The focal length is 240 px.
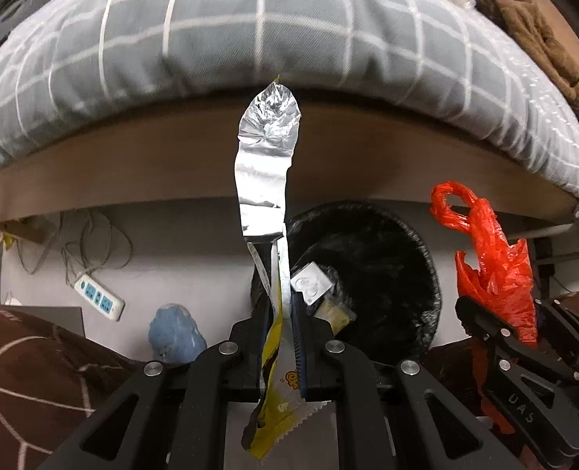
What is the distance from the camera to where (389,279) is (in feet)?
1.321

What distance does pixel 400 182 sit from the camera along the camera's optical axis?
0.288 meters

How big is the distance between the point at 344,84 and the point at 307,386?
15.2cm

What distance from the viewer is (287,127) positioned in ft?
0.310

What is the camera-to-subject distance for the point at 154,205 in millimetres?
552

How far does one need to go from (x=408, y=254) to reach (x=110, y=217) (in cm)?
70.2

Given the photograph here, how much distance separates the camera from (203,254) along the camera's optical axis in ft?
1.769

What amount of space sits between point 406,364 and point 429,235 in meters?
0.677

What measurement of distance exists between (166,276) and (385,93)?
1.830ft

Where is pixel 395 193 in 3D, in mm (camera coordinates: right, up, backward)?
(155, 61, -326)

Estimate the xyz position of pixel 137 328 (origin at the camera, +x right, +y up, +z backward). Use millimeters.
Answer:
(-371, -227, -474)

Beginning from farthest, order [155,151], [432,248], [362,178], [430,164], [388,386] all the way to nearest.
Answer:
[432,248]
[362,178]
[430,164]
[155,151]
[388,386]

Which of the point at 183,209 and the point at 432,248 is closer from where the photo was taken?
the point at 183,209

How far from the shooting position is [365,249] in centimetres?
41.9

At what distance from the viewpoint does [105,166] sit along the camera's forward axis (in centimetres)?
19.7

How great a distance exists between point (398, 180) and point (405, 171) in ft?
0.086

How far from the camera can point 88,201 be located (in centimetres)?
27.1

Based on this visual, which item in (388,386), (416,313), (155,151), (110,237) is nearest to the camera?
(388,386)

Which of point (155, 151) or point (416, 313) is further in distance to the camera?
point (416, 313)

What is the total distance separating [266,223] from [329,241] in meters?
0.336

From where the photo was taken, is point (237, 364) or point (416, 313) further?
point (416, 313)

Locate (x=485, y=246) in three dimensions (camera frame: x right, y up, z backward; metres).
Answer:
(0.130, -0.006, -0.121)

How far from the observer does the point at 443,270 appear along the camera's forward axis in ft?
2.001
